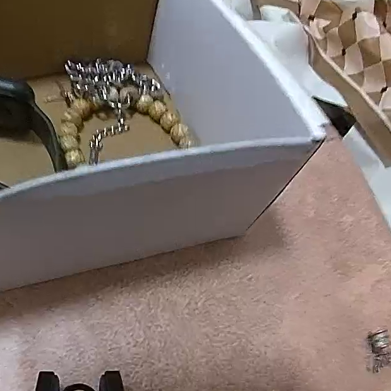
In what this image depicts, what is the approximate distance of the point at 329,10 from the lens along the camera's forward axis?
0.71 m

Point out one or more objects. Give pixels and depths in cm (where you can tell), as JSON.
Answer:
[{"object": "white cardboard box", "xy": [11, 238], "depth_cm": 9.7}, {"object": "beaded bracelet", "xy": [156, 112]}]

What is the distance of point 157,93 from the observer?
7.92 inches

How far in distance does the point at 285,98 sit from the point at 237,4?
73.5 cm

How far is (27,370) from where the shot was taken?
120 millimetres

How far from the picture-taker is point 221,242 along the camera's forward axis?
0.17m

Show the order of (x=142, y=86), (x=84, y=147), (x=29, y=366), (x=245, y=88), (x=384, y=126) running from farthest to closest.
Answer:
(x=384, y=126)
(x=142, y=86)
(x=84, y=147)
(x=245, y=88)
(x=29, y=366)

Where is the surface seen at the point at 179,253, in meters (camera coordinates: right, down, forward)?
(-0.007, 0.024, 0.163)

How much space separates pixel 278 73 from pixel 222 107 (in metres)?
0.04

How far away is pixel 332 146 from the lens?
0.23 m

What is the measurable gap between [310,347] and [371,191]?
0.11 meters

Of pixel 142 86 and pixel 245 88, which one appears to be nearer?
pixel 245 88

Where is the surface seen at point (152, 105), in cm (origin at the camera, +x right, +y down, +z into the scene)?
(-2.0, -4.6, 19.3)

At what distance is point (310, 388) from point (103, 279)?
0.10 meters

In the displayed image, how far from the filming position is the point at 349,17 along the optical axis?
2.111 feet

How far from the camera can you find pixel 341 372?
0.16 m

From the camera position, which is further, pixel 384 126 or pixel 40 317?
pixel 384 126

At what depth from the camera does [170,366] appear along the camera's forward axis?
137 mm
